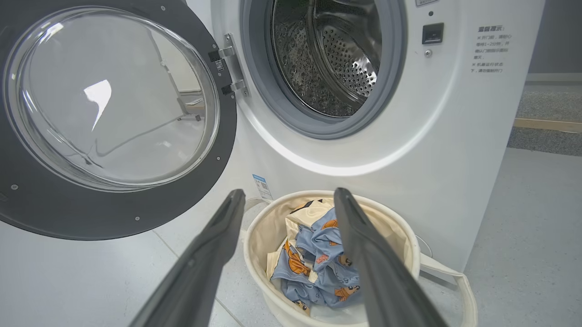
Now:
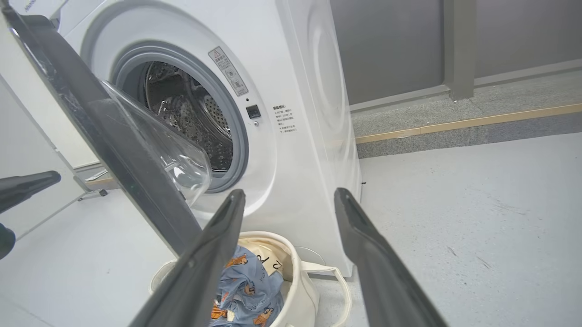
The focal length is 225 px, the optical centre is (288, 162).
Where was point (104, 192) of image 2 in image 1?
[199, 118]
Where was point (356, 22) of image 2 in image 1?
out of view
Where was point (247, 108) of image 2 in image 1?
[425, 27]
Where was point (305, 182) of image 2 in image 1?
[468, 155]
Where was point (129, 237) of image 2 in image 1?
hidden
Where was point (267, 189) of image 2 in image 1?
[396, 150]
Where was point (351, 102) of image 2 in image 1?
hidden
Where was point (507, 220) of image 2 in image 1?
out of view
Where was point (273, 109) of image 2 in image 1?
[479, 31]
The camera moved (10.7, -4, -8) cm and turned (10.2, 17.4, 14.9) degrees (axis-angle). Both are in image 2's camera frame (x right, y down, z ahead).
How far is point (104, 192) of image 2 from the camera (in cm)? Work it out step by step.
In image 1: (199, 118)
Lens distortion: small
With the camera's turn undone = (199, 118) rotated by (-10.2, -17.4, -14.9) degrees = (103, 193)
Parallax in x = 103 − 104 = -1 px, too small to triangulate
Depth ≈ 184.7 cm
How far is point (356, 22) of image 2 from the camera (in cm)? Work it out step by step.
In image 1: out of view, so can't triangulate
Depth ≈ 107.5 cm
